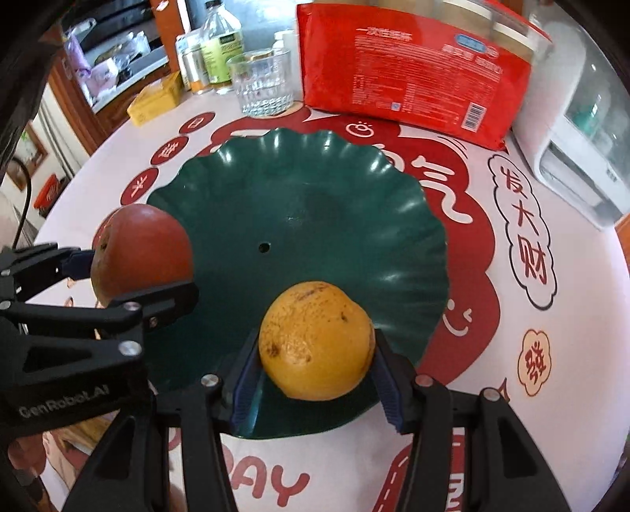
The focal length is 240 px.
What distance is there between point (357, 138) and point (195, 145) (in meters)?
0.20

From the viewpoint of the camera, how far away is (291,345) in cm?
8.8

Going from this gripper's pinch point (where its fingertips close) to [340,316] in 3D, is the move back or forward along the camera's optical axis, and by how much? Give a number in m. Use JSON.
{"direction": "back", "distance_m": 0.037}

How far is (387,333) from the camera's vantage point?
127 mm

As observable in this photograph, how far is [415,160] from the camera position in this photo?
218 millimetres

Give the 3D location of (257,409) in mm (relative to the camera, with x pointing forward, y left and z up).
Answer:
(111, 32, -74)

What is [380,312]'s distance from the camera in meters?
0.14

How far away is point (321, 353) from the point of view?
86mm

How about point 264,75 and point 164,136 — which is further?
point 164,136

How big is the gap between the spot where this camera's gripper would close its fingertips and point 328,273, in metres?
0.04

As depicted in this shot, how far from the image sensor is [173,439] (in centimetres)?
11.3

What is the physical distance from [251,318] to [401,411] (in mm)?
107

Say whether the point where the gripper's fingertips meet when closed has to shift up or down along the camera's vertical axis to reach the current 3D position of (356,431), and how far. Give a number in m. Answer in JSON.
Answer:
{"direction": "down", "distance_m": 0.059}

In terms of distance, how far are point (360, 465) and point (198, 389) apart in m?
0.11

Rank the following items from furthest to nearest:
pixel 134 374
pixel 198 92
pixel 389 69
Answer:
pixel 198 92 → pixel 389 69 → pixel 134 374

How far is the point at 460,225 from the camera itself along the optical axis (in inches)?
7.12

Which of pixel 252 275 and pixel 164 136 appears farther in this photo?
pixel 164 136

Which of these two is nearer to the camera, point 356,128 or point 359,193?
point 359,193

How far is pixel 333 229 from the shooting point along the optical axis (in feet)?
0.56

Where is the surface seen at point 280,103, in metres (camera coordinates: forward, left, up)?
(0.260, 0.047, 0.221)

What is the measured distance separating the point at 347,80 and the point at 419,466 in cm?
31.3

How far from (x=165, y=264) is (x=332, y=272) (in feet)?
0.33

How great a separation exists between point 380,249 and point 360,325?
0.08 metres

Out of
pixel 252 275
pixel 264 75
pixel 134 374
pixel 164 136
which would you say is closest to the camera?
pixel 134 374

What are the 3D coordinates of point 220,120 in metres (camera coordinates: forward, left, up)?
(0.271, 0.135, 0.212)

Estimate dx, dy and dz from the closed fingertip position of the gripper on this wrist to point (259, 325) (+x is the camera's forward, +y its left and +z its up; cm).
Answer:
(1.4, 3.6, 0.3)

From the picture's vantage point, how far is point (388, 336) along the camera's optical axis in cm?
12.6
